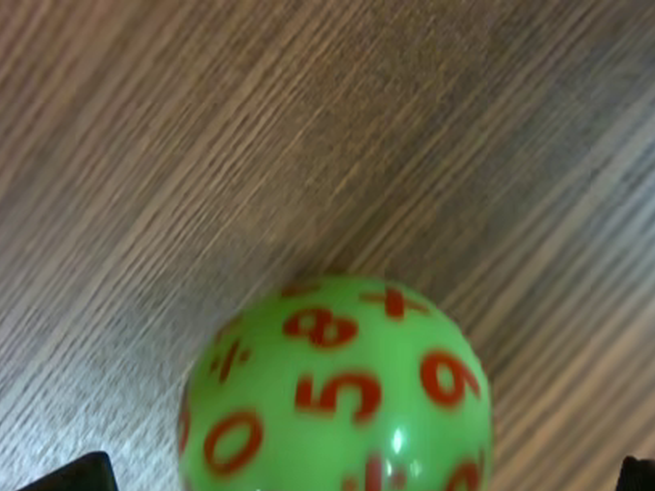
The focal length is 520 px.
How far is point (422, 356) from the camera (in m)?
0.090
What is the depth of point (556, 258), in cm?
13.7
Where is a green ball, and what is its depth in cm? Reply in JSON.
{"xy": [337, 420], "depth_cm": 8.2}
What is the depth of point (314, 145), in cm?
13.3
